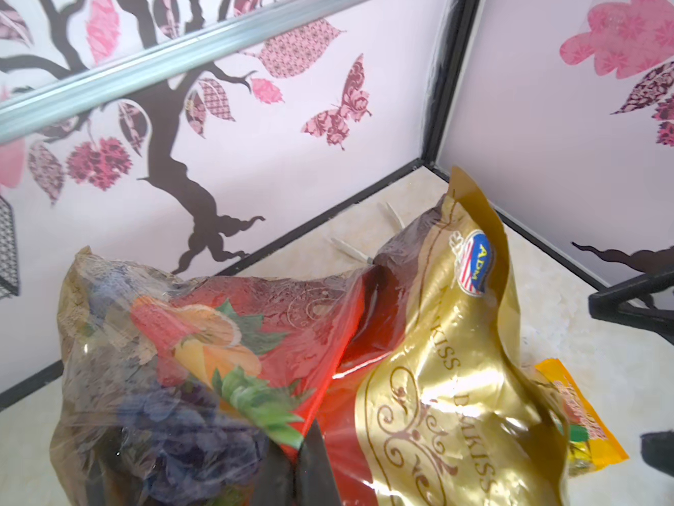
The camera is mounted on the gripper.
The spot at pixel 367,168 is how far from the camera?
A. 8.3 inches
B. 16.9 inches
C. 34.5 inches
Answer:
C. 34.5 inches
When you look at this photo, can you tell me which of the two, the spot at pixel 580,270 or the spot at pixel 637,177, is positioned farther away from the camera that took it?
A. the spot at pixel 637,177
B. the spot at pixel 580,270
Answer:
B. the spot at pixel 580,270
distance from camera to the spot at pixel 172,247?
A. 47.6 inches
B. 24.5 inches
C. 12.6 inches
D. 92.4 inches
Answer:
B. 24.5 inches
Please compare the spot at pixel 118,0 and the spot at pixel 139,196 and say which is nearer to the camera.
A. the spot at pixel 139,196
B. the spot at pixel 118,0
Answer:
B. the spot at pixel 118,0
